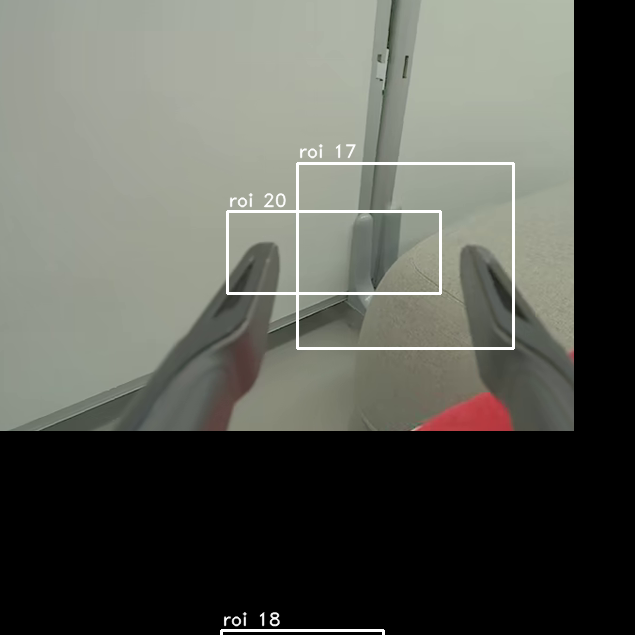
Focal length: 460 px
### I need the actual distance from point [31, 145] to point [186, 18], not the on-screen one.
Roughly 204 mm.

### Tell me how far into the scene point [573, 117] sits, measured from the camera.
Roughly 1071 mm.

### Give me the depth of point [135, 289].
Roughly 616 mm.

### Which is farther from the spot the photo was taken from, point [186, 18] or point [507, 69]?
Point [507, 69].

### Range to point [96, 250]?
Roughly 569 mm.

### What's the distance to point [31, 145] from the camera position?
Roughly 489 mm.

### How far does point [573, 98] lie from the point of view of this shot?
Roughly 1033 mm.

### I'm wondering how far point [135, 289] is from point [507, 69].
Roughly 769 mm.

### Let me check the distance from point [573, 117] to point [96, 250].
Roughly 1108 mm.

